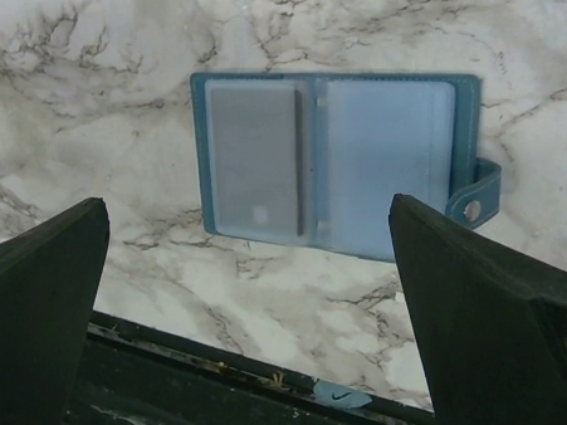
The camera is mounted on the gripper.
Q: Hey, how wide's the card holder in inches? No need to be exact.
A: 4
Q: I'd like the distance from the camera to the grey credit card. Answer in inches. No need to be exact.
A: 11
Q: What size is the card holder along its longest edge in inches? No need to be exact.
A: 7
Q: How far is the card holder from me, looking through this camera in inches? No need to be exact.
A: 10
